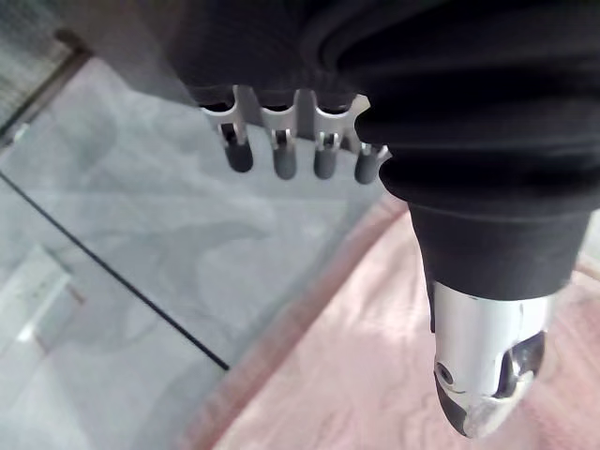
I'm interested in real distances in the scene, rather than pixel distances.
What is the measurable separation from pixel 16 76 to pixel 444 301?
78.2cm

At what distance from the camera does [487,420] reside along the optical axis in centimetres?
9.0

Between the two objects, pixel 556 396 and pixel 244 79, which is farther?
pixel 556 396

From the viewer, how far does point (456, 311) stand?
0.242ft

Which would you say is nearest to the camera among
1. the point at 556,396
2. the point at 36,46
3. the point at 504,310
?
the point at 504,310

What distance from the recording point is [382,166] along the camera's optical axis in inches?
3.02

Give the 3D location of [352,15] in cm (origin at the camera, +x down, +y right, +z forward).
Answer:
(-3.9, 0.8, 5.1)

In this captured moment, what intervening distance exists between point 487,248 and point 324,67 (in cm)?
5.5

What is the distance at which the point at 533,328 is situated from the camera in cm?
6.8

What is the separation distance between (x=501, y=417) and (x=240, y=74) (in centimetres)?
13.3

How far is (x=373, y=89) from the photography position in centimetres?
6.1

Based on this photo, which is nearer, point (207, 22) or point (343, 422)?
point (207, 22)

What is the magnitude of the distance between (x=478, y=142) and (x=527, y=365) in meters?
0.07

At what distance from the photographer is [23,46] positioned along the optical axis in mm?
499

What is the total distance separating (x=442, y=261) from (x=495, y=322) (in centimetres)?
1.9

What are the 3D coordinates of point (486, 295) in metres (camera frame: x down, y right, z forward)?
(0.014, 0.042, 0.065)

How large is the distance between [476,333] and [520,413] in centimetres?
11.7

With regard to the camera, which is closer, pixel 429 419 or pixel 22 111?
pixel 429 419

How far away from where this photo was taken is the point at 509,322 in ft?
0.22

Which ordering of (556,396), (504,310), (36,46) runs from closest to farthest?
(504,310) → (556,396) → (36,46)

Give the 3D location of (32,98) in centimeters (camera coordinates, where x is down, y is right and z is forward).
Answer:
(-25.8, -52.6, 53.2)

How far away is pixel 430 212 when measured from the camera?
6.6 centimetres

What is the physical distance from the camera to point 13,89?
51.1 centimetres
